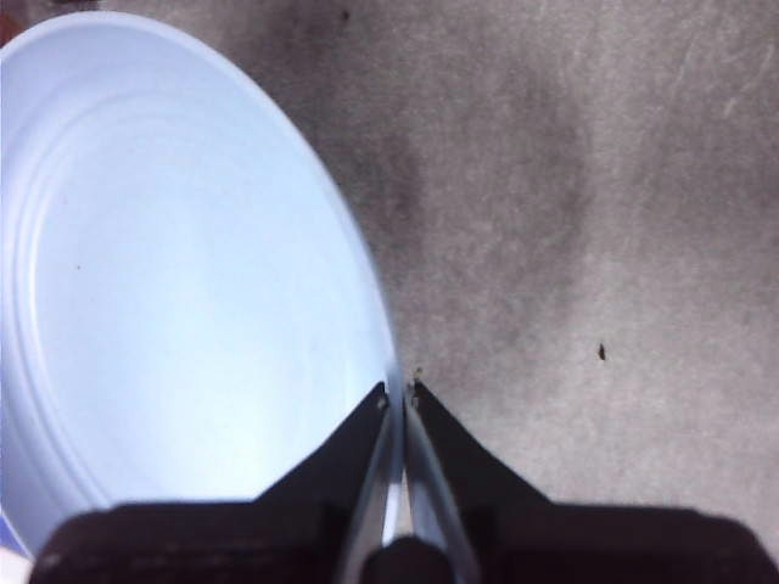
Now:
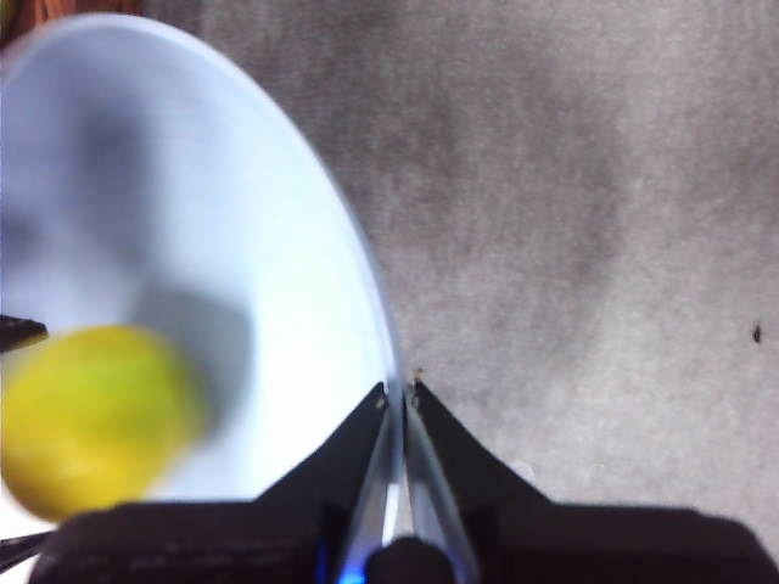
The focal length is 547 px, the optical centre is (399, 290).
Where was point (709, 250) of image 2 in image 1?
[553, 280]
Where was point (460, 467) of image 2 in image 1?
on the gripper
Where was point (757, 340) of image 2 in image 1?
[601, 357]
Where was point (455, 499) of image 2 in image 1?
on the gripper
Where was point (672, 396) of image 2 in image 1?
[539, 414]
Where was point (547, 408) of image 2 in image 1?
hidden
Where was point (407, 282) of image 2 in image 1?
hidden
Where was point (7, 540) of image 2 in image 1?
out of view
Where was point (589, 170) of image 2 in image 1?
[449, 216]
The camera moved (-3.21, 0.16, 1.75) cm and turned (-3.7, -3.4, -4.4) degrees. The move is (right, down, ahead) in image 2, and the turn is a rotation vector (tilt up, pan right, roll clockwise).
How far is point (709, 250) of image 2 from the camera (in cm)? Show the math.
Same point in image 1: (553, 280)
Lens distortion: small
Without the rotation = (553, 280) rotated by (3.7, 3.4, 4.4) degrees = (591, 257)
Disparity in x = 591 − 709 = -118 px
Pixels from centre = 591 − 399 = 192 px
Depth = (focal length × move right − pixels from centre × move ahead) ÷ disparity = (547 × (-3.21) − 192 × 1.75) ÷ (-118) = (-1755.87 − 336) ÷ (-118) = -2091.87 ÷ (-118) = 17.7 cm
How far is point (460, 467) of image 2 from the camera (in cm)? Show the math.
Same point in image 1: it moves with the camera, so can't triangulate
Depth by eye ≈ 9.0 cm
